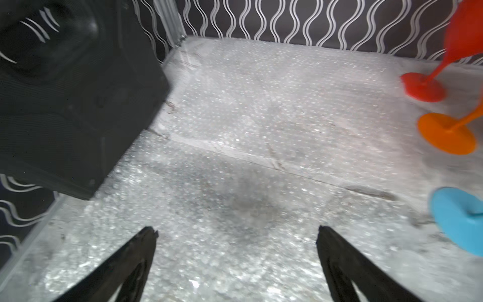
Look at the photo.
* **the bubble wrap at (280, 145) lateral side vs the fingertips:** right
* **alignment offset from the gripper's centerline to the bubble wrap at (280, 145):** 7 centimeters to the right / 4 centimeters down
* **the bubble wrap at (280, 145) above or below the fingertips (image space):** above
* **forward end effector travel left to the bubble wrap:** 19 centimeters
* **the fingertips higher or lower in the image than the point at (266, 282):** higher
